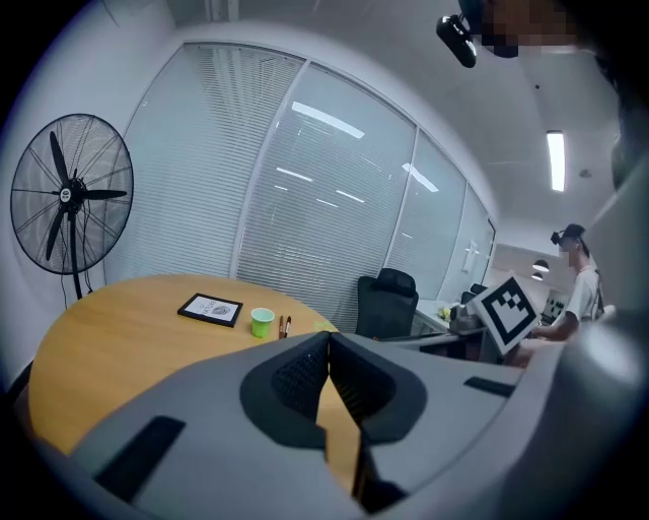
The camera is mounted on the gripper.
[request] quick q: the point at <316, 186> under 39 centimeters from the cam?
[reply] no
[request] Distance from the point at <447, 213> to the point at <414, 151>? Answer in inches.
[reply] 31.0
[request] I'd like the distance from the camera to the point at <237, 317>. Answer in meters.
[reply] 0.485
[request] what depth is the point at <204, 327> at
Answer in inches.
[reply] 14.9
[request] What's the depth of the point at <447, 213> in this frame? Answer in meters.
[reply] 1.402
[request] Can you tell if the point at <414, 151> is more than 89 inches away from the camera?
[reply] no
